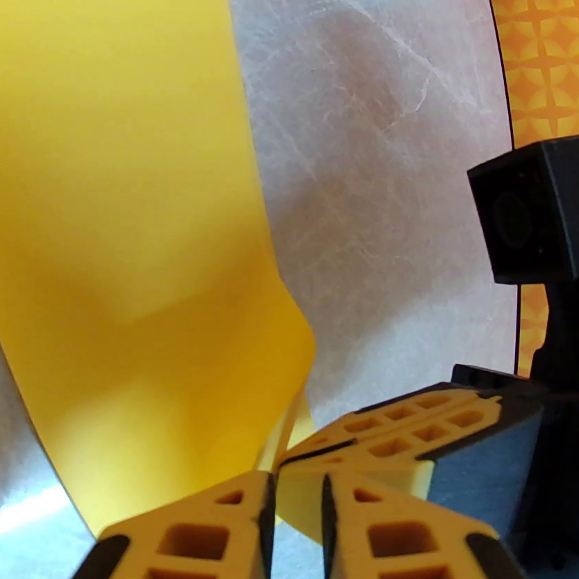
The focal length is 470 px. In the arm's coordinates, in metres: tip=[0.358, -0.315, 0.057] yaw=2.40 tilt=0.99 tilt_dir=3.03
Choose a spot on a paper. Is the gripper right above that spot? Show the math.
Paper: at (99, 190)
Where the gripper would land: (135, 419)
Error right in the picture ≈ -0.011 m
Error up in the picture ≈ 0.061 m
Picture right, in the arm's axes = (cos(yaw), sin(yaw)) = (cos(2.40), sin(2.40)) = (-0.737, 0.675)
Picture up, in the arm's axes = (-sin(yaw), cos(yaw)) = (-0.675, -0.737)
Move = error right × picture right + error up × picture up = -0.011 × (-0.737, 0.675) + 0.061 × (-0.675, -0.737) = (-0.033, -0.052) m
Goal = tip + move = (0.358, -0.315) + (-0.033, -0.052) = (0.325, -0.367) m
Length of the move = √((-0.033)² + (-0.052)²) = 0.062 m
Lined up (within 0.02 m)? 0.062 ≥ 0.02, so no
